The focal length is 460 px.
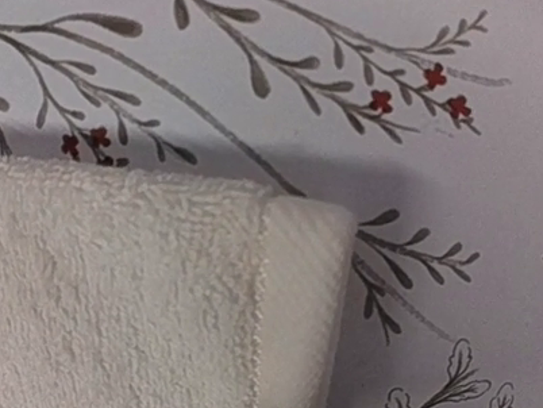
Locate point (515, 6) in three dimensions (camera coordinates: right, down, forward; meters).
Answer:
(0.042, -0.035, 0.067)

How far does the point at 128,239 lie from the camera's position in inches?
3.08

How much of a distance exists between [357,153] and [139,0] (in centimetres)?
4.6

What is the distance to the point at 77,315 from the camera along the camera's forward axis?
0.083m

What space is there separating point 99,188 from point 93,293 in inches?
0.80

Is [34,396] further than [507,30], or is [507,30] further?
[34,396]

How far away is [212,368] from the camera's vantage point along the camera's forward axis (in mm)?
82

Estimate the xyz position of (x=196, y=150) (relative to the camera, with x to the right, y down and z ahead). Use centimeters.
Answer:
(-1.3, -0.9, 7.8)

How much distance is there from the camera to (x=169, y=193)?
76 millimetres

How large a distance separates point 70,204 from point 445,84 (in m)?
0.068

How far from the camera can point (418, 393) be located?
0.282ft

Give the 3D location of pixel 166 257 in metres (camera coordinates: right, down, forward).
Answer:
(-0.018, 0.009, 0.078)

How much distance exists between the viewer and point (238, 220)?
76 mm

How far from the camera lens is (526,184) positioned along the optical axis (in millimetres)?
74

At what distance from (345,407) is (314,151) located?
0.053m

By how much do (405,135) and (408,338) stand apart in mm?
39

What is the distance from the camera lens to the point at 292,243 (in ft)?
0.247

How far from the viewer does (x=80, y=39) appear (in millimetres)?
75
